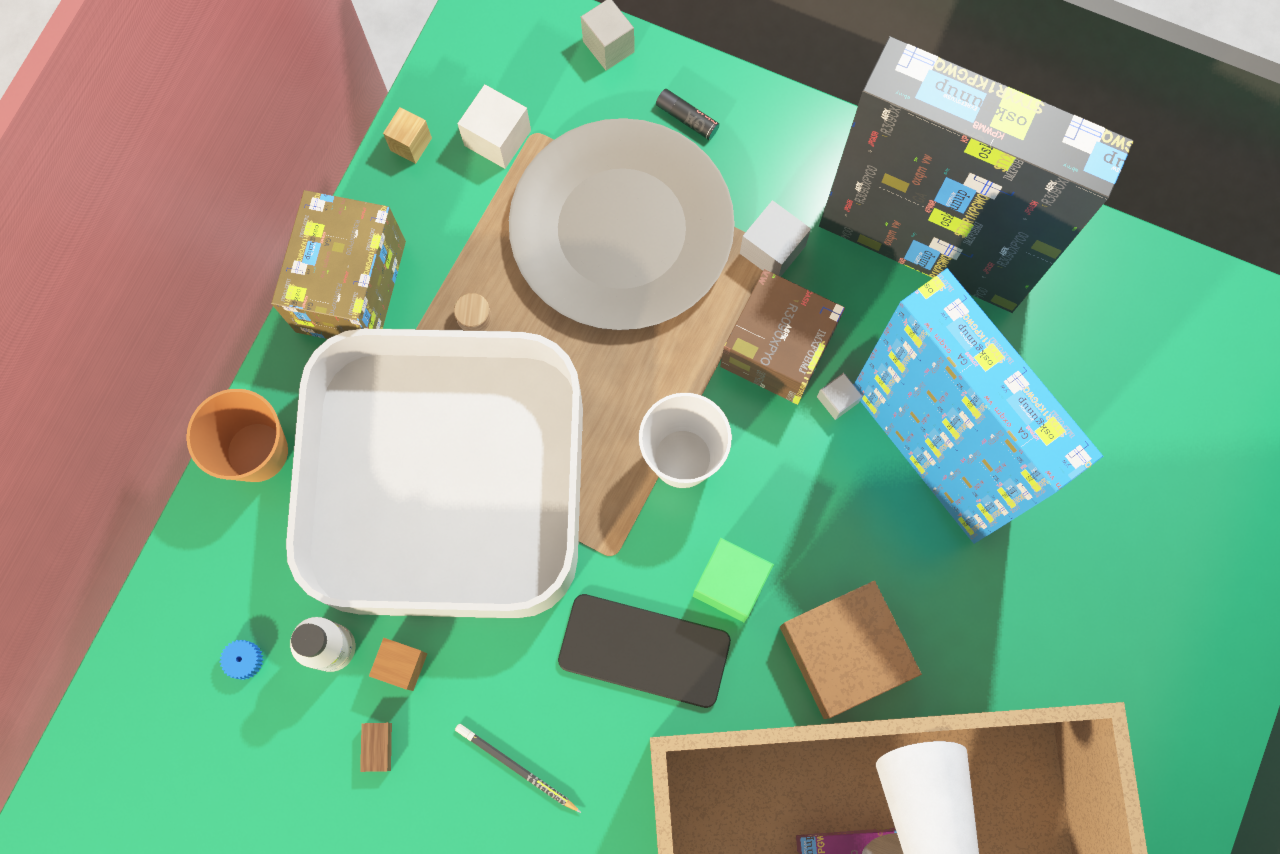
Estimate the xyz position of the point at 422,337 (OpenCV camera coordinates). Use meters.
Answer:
(-0.213, -0.088, 1.307)

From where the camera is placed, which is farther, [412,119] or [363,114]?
[363,114]

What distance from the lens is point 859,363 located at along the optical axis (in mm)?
1370

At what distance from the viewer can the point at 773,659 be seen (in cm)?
130.0

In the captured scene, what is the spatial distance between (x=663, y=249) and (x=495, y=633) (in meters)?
0.431

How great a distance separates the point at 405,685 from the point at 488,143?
555 mm

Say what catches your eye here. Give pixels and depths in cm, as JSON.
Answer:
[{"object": "block", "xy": [608, 34], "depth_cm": 140.1}, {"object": "bottle", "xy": [322, 644], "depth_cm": 121.2}]

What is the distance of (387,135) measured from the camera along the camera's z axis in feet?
4.552

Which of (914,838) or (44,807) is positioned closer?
(914,838)

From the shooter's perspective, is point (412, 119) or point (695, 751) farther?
point (412, 119)

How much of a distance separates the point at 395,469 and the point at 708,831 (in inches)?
18.39

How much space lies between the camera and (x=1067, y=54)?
1379mm

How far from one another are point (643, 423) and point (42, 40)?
0.657 m

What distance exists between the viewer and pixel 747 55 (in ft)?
5.437

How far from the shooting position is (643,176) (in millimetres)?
1413

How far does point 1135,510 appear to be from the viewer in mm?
1332

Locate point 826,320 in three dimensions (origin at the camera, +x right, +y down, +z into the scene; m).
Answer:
(0.182, -0.104, 1.304)

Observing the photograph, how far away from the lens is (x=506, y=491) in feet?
4.380
